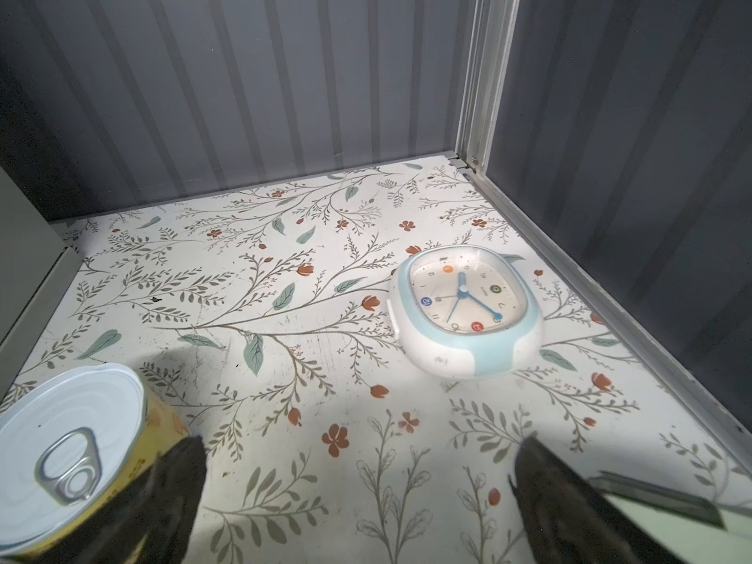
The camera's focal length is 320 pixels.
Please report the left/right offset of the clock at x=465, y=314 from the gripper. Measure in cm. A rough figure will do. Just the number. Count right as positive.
+7

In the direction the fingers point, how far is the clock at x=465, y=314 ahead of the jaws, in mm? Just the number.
120

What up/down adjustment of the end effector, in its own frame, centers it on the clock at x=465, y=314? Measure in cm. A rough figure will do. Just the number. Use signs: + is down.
+3

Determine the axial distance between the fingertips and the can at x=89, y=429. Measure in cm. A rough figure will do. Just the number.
4

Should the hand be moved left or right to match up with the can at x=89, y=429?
left

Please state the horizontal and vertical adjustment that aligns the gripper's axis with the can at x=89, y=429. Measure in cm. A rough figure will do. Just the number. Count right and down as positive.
-12, +4

